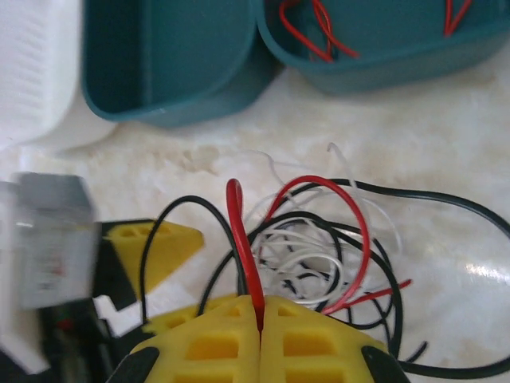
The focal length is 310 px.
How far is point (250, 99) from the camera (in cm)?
25.2
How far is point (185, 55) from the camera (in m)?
0.30
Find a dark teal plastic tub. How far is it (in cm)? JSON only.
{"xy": [169, 63], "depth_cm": 30.8}
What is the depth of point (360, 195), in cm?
22.5
